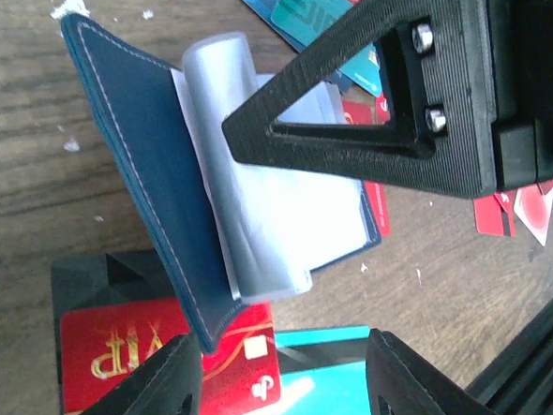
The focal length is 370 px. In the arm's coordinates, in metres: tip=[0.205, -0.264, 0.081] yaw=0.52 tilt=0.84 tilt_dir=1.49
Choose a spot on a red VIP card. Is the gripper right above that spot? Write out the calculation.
Red VIP card: pixel (106, 339)
Spot straight below the gripper: (194, 336)
Offset right in the image ≈ -0.034 m
Offset up in the image ≈ 0.001 m
Image right, in the arm's axes = (cos(yaw), sin(yaw)) = (cos(0.52), sin(0.52)) = (0.868, 0.497)
Image up, in the arm's axes = (-sin(yaw), cos(yaw)) = (-0.497, 0.868)
Move = offset right · image right + offset up · image up = -0.034 · (0.868, 0.497) + 0.001 · (-0.497, 0.868) = (-0.030, -0.016) m
Target = tip + move = (0.205, -0.264) + (-0.030, -0.016) = (0.175, -0.280) m
Distance to move = √((-0.030)² + (-0.016)²) = 0.034 m
Lined up (within 0.02 m)? 0.034 ≥ 0.02, so no
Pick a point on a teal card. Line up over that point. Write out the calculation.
Teal card: pixel (302, 15)
Spot straight below the gripper: (194, 336)
Offset right in the image ≈ 0.055 m
Offset up in the image ≈ 0.181 m
Image right, in the arm's axes = (cos(yaw), sin(yaw)) = (cos(0.52), sin(0.52)) = (0.868, 0.497)
Image up, in the arm's axes = (-sin(yaw), cos(yaw)) = (-0.497, 0.868)
Move = offset right · image right + offset up · image up = 0.055 · (0.868, 0.497) + 0.181 · (-0.497, 0.868) = (-0.042, 0.184) m
Target = tip + move = (0.205, -0.264) + (-0.042, 0.184) = (0.163, -0.080) m
Distance to move = √((-0.042)² + 0.184²) = 0.189 m
Lined up to begin with (within 0.02 m)? 0.189 ≥ 0.02, so no
